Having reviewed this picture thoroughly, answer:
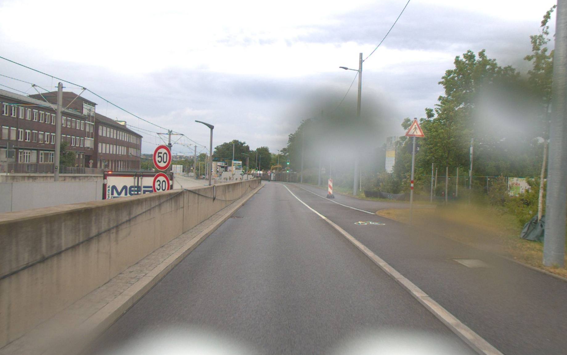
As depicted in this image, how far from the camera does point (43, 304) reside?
15.0 feet

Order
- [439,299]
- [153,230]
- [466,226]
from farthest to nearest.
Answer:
[466,226]
[153,230]
[439,299]

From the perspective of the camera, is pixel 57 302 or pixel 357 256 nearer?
pixel 57 302

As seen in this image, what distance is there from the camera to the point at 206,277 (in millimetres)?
7502

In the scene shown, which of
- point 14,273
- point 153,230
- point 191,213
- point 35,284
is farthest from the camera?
point 191,213

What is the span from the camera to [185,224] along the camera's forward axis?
11.8 meters

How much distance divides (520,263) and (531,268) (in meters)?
0.41

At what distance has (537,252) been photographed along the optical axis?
9.69m

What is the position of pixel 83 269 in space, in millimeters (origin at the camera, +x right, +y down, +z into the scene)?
(-2199, 966, 5520)

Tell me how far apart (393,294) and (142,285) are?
326 cm

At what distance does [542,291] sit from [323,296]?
2921 mm

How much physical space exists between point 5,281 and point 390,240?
354 inches

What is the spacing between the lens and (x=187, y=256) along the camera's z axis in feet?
30.7

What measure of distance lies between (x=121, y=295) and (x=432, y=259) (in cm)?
546

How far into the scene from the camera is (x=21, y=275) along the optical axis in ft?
13.8

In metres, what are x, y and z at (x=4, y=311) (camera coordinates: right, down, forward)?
(-2.16, 0.99, 3.90)

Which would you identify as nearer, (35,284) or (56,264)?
(35,284)

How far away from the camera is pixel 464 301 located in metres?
6.03

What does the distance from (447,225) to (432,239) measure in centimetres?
375

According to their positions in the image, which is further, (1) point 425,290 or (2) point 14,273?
(1) point 425,290

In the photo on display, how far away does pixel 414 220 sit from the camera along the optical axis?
1687 centimetres

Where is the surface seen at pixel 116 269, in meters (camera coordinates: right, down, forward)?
(-2.24, 1.17, 6.71)

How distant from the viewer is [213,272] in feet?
26.0
